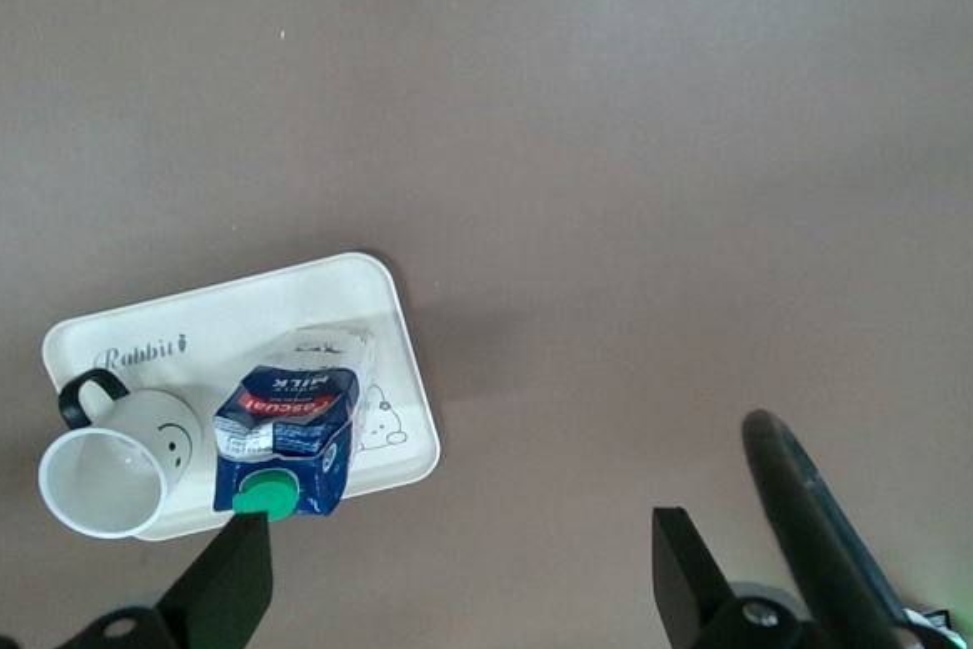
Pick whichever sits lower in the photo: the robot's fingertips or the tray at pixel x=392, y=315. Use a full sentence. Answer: The robot's fingertips are lower in the photo.
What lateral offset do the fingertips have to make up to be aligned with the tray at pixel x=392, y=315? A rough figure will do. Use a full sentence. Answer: Measured sideways from the fingers, the position of the tray at pixel x=392, y=315 is 8 centimeters to the left.
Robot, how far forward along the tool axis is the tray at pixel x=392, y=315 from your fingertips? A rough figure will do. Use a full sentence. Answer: In the pointing direction, the distance still to close between the jaws and the tray at pixel x=392, y=315 is 39 centimeters.
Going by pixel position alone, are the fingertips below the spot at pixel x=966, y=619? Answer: No.
